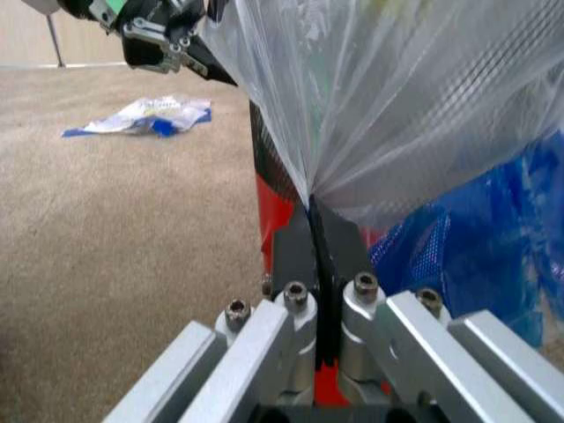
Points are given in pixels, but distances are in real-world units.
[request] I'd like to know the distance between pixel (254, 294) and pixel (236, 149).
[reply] 404 millimetres
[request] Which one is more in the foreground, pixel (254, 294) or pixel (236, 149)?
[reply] Pixel (254, 294)
